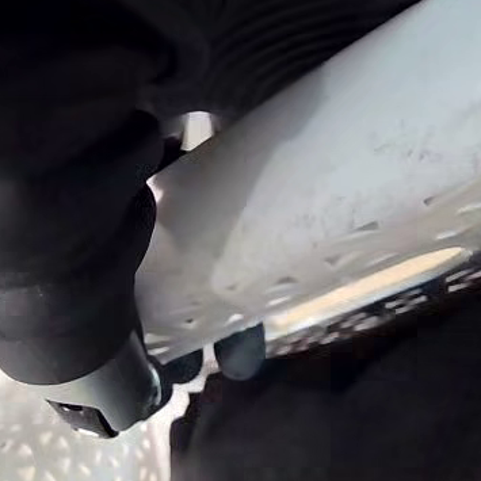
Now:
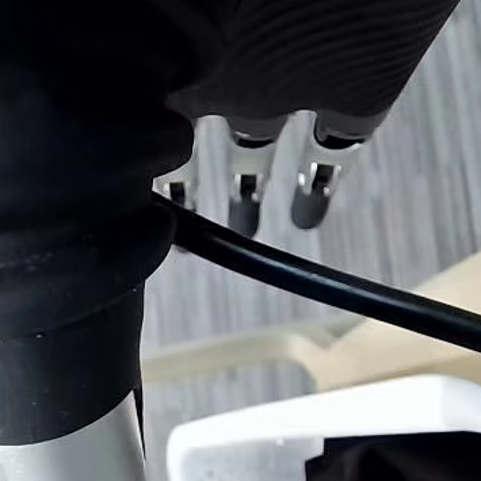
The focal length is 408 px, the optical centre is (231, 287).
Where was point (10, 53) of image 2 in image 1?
on the gripper
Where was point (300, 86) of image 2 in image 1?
on the gripper
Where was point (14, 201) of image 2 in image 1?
on the gripper
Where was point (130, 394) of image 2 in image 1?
on the gripper
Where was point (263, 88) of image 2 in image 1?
on the gripper
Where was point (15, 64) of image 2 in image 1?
on the gripper
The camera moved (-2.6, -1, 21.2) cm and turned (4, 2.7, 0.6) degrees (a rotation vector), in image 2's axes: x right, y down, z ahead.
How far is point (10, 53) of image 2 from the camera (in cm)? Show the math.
In image 1: it moves with the camera, so can't triangulate
Depth: about 3.4 cm
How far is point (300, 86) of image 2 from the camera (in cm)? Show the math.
In image 1: it moves with the camera, so can't triangulate
Depth: about 7.3 cm
